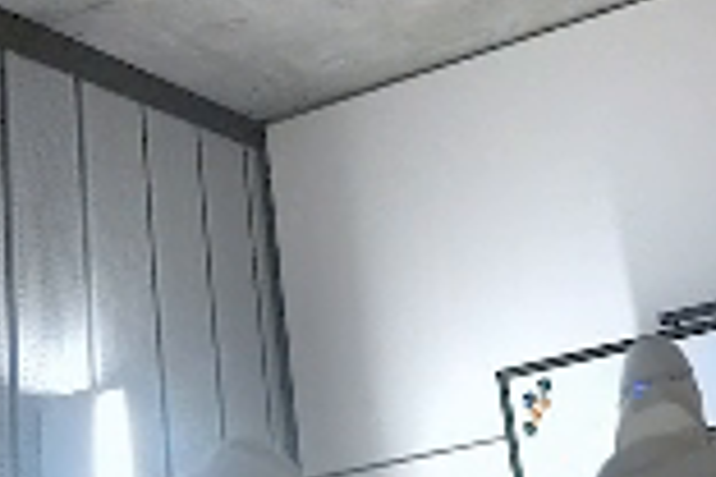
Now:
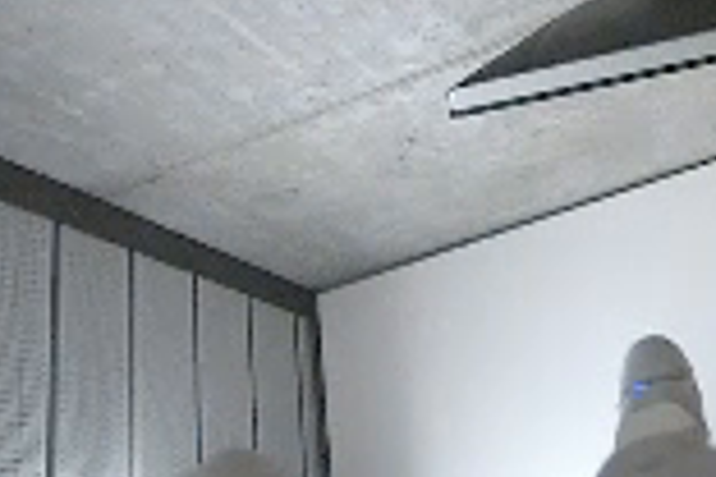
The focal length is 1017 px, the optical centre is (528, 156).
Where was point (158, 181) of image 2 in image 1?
[102, 8]
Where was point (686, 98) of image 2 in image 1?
out of view
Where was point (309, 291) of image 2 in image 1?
[257, 122]
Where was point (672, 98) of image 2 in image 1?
out of view
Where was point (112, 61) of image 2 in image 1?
out of view
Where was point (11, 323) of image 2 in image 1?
out of view
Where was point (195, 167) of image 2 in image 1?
out of view
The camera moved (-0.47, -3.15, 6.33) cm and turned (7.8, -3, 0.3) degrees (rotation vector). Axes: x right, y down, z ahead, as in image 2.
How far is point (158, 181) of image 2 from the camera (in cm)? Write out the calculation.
Same point in image 1: (102, 8)
Lens distortion: small, but non-square pixels can throw off triangulation
Estimated depth ≈ 204.6 cm
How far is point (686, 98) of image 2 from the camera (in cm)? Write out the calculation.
Same point in image 1: out of view, so can't triangulate
Estimated depth ≈ 214.9 cm
